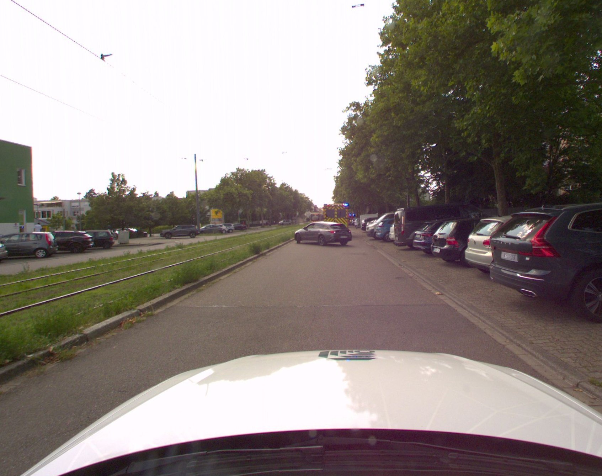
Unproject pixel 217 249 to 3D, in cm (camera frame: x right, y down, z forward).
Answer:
(-430, 55, 1921)

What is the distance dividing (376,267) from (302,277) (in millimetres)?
2882

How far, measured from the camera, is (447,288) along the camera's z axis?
725 centimetres

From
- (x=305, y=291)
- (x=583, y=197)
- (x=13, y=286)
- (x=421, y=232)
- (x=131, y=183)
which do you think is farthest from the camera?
(x=131, y=183)

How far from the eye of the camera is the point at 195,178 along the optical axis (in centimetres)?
4961

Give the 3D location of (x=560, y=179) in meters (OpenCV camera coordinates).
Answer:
(18.94, -4.19, 22.76)

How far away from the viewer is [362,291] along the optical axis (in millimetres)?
7313

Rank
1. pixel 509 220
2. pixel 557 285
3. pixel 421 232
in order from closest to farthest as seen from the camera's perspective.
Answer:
pixel 557 285 → pixel 509 220 → pixel 421 232

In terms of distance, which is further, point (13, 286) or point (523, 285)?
point (13, 286)

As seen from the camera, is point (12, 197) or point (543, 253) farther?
point (12, 197)

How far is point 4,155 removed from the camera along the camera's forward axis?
33600mm

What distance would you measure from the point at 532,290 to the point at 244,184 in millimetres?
72139

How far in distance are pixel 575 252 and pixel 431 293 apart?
297cm

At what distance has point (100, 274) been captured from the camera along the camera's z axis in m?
11.5

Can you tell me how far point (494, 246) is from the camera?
18.5 feet

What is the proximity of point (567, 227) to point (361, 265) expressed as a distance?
7347 mm

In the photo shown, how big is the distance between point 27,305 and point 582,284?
9.79 meters

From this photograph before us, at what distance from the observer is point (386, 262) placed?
490 inches

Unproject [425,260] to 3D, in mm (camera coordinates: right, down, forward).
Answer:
(4460, 793, 11805)

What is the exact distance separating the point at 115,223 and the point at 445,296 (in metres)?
43.6

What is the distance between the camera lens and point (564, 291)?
4403 millimetres

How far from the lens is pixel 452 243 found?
31.6ft

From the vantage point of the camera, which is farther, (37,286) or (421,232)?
(421,232)
